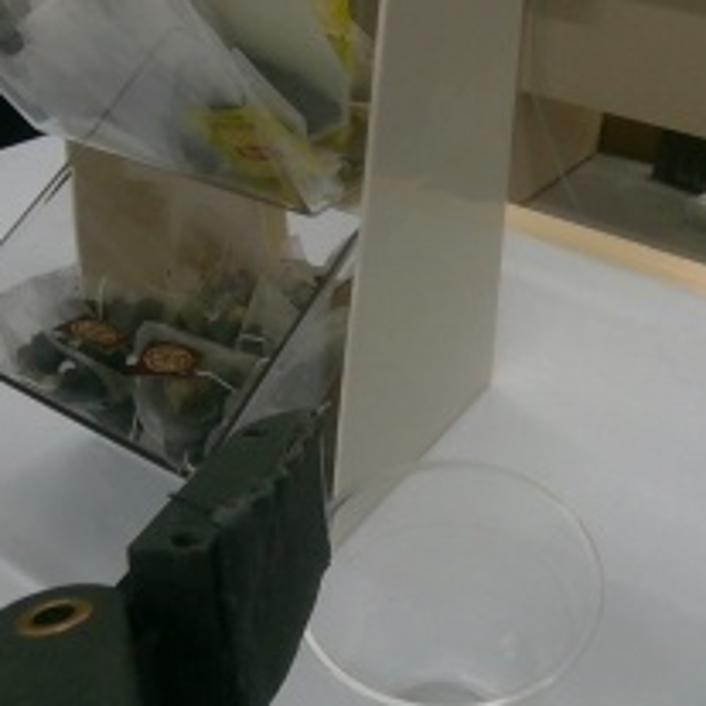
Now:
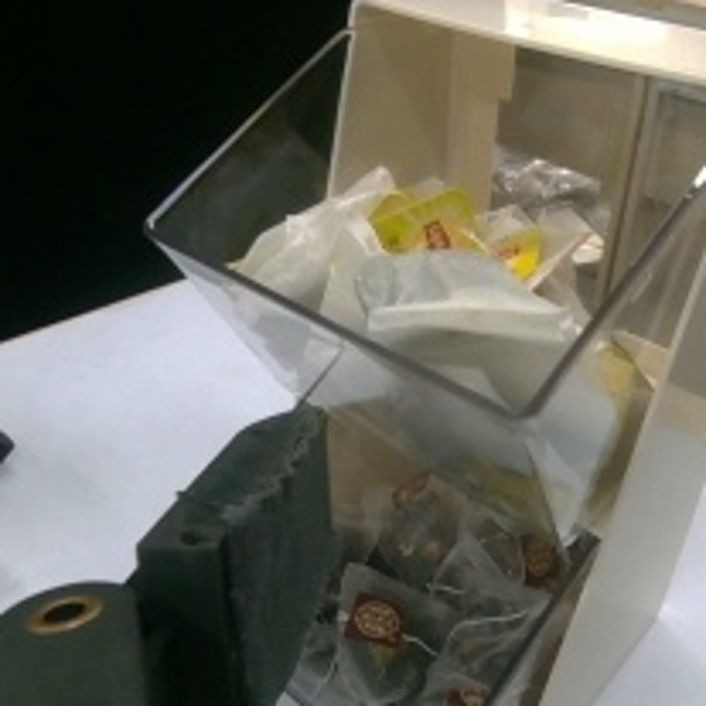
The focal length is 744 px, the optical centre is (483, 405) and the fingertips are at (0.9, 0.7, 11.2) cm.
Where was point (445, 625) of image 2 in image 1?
[248, 371]
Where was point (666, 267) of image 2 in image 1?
out of view
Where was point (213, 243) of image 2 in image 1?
out of view
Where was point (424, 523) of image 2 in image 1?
[230, 293]
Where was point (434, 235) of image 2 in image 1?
out of view
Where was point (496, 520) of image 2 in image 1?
[293, 269]
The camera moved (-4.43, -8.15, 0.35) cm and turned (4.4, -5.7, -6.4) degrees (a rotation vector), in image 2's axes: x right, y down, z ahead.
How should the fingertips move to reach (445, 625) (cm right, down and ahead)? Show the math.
Match in image 1: (248, 371)
Lens distortion: small
With the camera's turn undone = (248, 371) rotated by (-4.4, 5.7, 6.4) degrees = (329, 407)
Disparity in y = 407 - 625 = -218 px
Pixels from centre = 407 - 405 = 2 px
Depth = (focal length × move down - pixels from centre × move ahead) / disparity = (744 × (-8.15) - 2 × 0.35) / (-218) = (-6063.6 - 0.7) / (-218) = -6064.3 / (-218) = 27.8 cm
Right of the camera = (x - centre x) × depth / focal length = (445 - 483) × 27.8 / 744 = -1.4 cm
Down from the camera = (y - centre y) × depth / focal length = (625 - 405) × 27.8 / 744 = 8.2 cm
Offset = (right, down, depth) - fingertips = (-1.4, 8.2, 27.8) - (0.9, 0.7, 11.2) = (-2.3, 7.5, 16.6) cm
If I closed now, would that point be between the fingertips? no
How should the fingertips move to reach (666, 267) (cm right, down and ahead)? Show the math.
Match in image 1: out of view, so can't triangulate
Estimated depth ≈ 17.5 cm
Right of the camera = (x - centre x) × depth / focal length = (666 - 483) × 17.5 / 744 = 4.3 cm
Down from the camera = (y - centre y) × depth / focal length = (267 - 405) × 17.5 / 744 = -3.2 cm
Offset = (right, down, depth) - fingertips = (4.3, -3.2, 17.5) - (0.9, 0.7, 11.2) = (3.4, -3.9, 6.3) cm
If I closed now, would that point be between the fingertips? no
